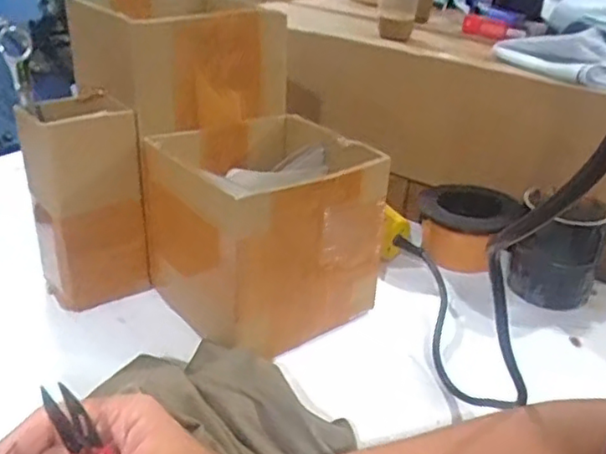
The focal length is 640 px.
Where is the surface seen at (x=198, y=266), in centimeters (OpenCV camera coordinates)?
(-8.8, 3.3, 54.3)

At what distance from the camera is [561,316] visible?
592mm

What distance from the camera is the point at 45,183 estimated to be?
53.3cm

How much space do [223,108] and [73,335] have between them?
238mm

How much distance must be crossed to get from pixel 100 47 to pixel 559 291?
48.5 cm

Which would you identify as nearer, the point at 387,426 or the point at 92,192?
the point at 387,426

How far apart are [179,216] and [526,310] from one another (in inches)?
12.98

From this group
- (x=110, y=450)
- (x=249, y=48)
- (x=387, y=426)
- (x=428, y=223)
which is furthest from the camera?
(x=428, y=223)

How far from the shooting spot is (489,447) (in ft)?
1.185

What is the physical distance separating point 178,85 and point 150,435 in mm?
312

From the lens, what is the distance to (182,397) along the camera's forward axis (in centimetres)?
44.6

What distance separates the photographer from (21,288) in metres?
0.598

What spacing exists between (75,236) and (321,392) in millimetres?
247

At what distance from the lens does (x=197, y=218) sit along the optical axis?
19.85 inches

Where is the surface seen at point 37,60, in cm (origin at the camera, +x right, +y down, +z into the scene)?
(-46.2, -29.0, 113.3)

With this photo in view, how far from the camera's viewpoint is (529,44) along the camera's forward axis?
0.723m

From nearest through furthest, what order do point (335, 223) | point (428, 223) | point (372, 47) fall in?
point (335, 223)
point (428, 223)
point (372, 47)

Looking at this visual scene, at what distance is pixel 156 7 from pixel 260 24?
0.536 feet

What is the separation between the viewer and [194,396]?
0.450 metres

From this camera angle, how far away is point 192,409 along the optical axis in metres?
0.439

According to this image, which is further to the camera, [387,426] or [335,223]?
[335,223]

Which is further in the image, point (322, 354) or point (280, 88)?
point (280, 88)

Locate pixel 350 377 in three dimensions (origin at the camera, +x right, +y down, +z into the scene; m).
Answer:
(0.038, 0.122, 0.517)
